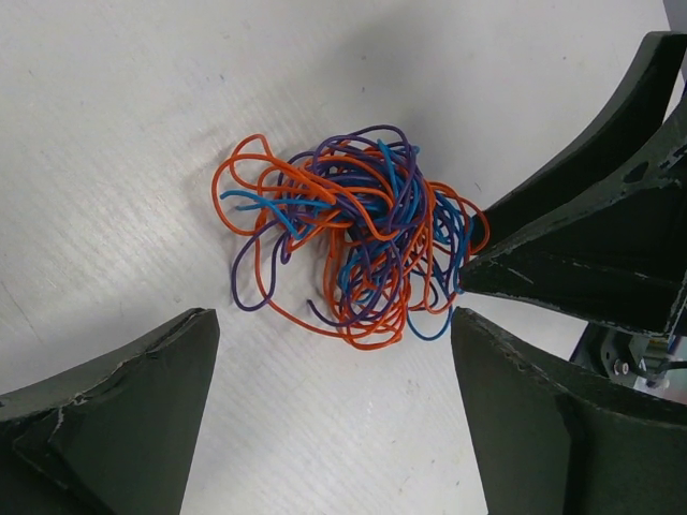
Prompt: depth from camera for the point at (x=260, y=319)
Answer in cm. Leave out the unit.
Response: 20.7

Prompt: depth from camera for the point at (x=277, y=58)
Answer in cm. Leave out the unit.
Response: 21.5

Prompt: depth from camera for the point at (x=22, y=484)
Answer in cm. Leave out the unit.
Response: 5.9

